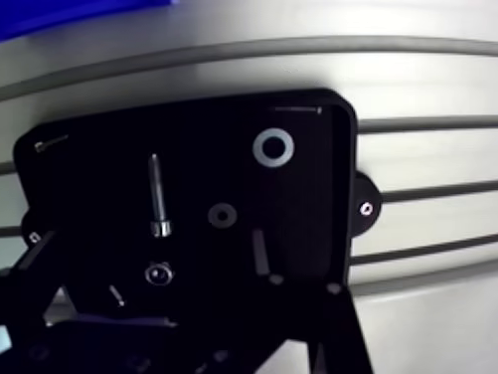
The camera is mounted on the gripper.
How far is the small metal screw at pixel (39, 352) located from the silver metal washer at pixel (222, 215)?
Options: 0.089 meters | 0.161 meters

0.161 meters

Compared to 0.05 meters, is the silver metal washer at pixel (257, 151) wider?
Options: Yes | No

No

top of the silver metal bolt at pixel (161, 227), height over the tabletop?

0.019 meters.

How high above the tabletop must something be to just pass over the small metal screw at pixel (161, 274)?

0.017 meters.

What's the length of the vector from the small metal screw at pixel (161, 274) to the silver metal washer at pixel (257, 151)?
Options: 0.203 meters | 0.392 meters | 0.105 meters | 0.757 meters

0.105 meters

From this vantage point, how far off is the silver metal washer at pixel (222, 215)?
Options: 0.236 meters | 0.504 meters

0.236 meters

